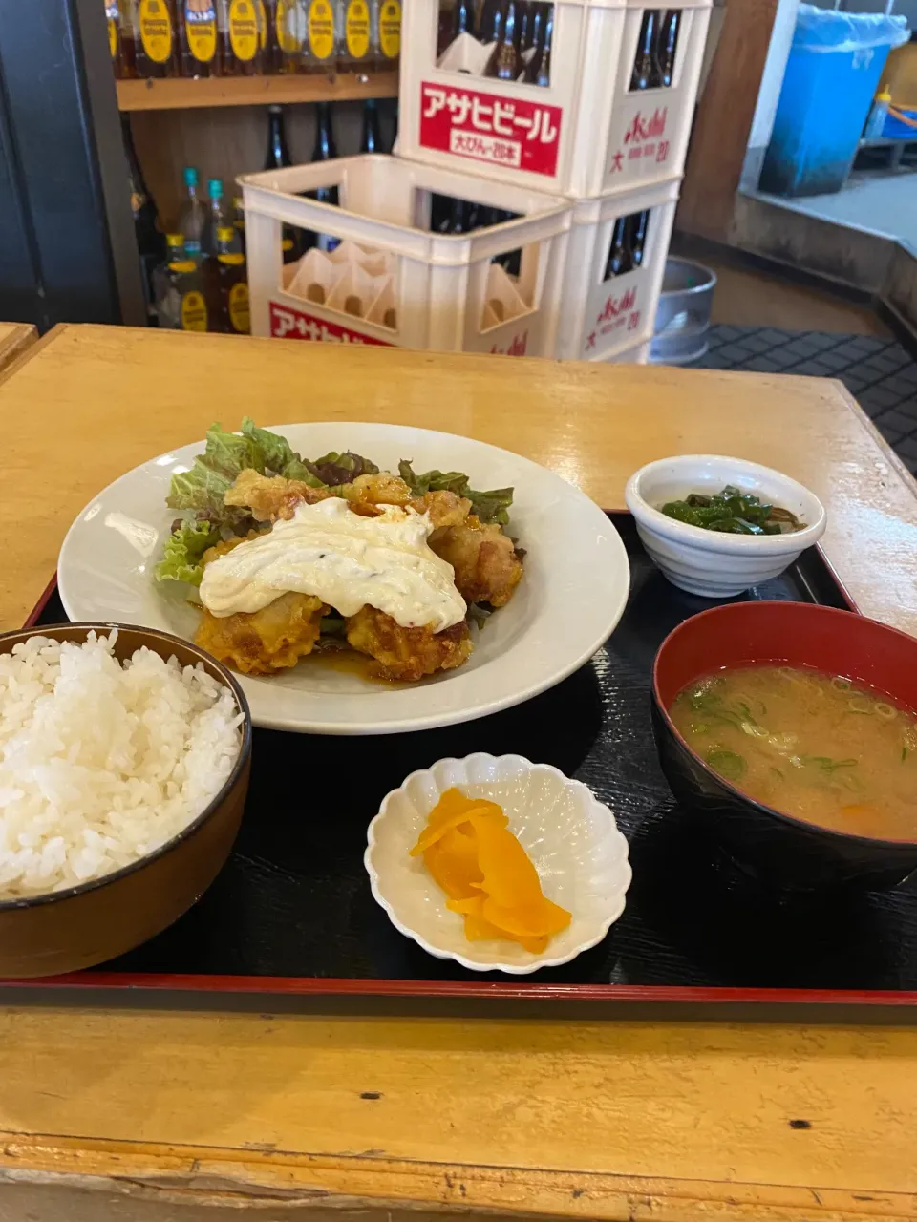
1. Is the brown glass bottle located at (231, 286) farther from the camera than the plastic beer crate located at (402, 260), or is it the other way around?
the brown glass bottle
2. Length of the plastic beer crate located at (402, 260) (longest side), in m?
roughly 0.47 metres
